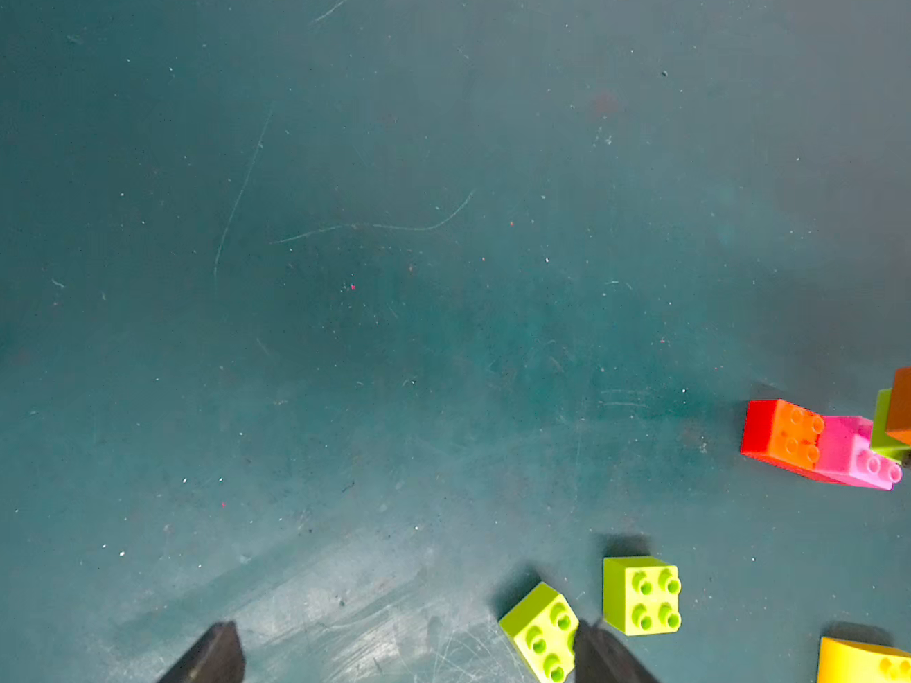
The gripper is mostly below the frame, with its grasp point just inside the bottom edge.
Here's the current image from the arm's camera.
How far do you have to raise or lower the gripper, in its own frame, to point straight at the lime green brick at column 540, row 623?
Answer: Down 0.108 meters.
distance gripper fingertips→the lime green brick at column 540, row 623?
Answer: Roughly 0.156 meters.
